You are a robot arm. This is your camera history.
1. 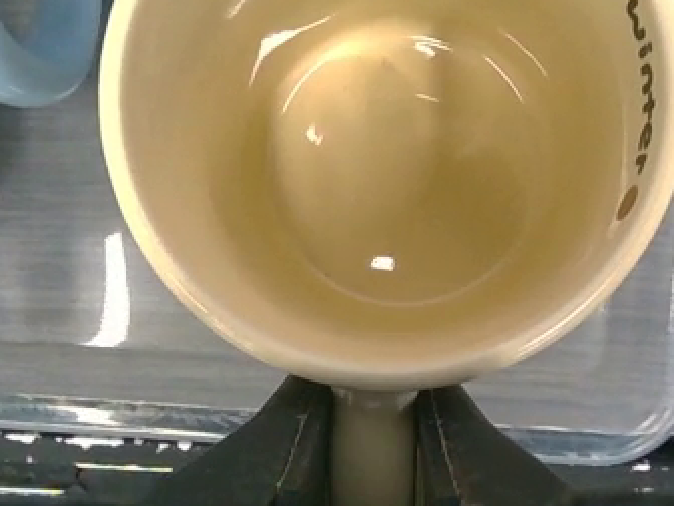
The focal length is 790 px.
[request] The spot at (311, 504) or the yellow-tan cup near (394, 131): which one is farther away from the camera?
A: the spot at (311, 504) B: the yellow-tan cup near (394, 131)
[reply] B: the yellow-tan cup near (394, 131)
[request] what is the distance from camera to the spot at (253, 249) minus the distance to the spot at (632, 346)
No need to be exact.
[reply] -3 inches
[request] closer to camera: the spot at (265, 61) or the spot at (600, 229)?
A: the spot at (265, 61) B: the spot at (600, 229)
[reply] B: the spot at (600, 229)
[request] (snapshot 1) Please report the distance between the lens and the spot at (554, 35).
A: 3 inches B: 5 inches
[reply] B: 5 inches
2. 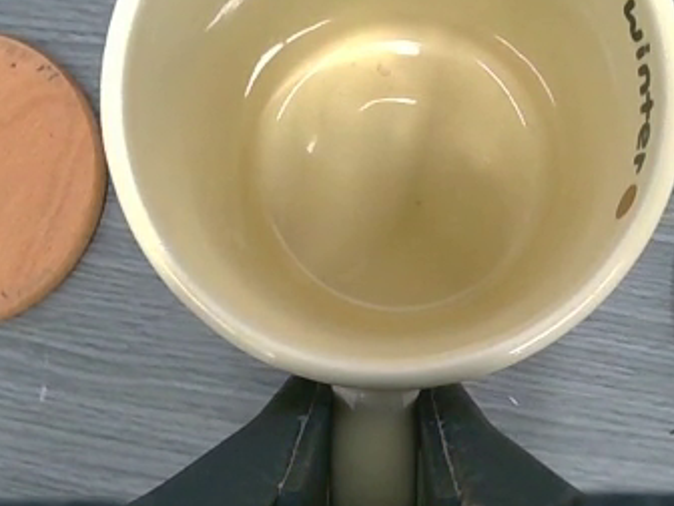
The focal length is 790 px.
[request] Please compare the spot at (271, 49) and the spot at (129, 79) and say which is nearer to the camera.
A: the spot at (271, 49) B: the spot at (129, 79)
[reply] B: the spot at (129, 79)
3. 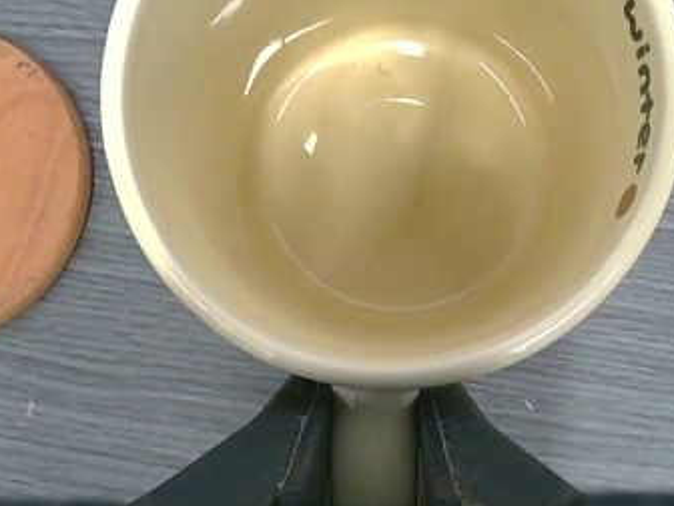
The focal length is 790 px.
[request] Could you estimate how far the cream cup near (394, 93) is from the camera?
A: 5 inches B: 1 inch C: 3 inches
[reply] A: 5 inches
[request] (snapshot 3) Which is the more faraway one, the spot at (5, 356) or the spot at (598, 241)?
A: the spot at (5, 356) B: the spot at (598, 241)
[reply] A: the spot at (5, 356)
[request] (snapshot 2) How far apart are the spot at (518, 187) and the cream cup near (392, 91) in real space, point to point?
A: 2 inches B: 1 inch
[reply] B: 1 inch
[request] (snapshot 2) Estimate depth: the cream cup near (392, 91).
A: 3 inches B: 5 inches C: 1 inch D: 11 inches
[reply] B: 5 inches
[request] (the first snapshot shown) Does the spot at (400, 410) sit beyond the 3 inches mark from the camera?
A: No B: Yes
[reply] B: Yes
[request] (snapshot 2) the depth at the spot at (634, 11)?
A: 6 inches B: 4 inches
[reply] B: 4 inches
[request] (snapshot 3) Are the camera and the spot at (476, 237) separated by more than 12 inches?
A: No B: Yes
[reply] A: No
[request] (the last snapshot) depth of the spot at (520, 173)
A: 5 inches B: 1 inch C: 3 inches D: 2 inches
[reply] A: 5 inches
